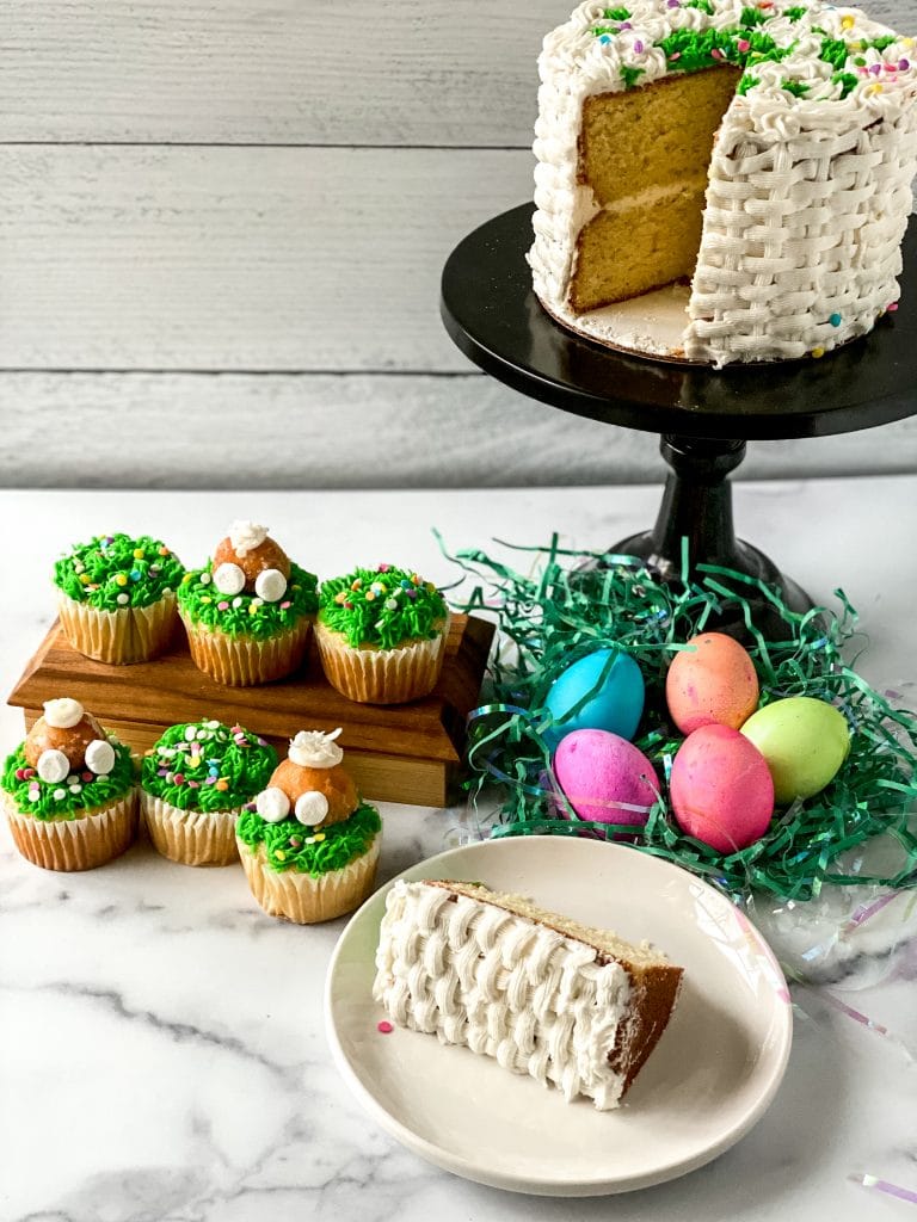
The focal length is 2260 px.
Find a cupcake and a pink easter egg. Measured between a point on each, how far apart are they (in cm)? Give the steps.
Cupcake: pixel (309, 834), depth ~ 99.0 cm
Pink easter egg: pixel (721, 788), depth ~ 100.8 cm
Gap in the image plane ~ 18.3 cm
Depth gap = 100.8 - 99.0 = 1.8 cm
Straight-line distance = sqrt(gap in the image plane**2 + depth gap**2) = sqrt(18.3**2 + 1.8**2) = 18.4 cm
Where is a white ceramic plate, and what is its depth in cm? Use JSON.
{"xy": [539, 1118], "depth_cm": 91.3}
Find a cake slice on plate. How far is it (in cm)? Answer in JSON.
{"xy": [522, 985], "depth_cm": 91.9}
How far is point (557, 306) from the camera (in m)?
1.104
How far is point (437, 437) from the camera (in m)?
1.372
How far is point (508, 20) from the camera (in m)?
1.219
